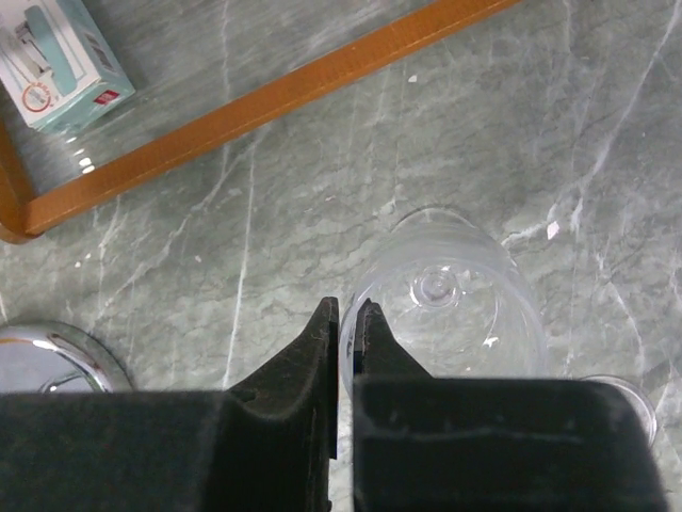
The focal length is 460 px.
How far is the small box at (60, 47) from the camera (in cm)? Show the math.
True size ~ 6.4 cm
Opposite edges: (3, 82), (96, 26)
Size in pixels = sqrt((96 - 3)**2 + (82 - 26)**2) = 109 px
Distance = focal length * true size / size in pixels = 460 * 6.4 / 109 = 27.0 cm
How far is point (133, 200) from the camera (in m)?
0.327
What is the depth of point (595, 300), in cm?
30.0
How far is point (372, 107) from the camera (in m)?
0.305
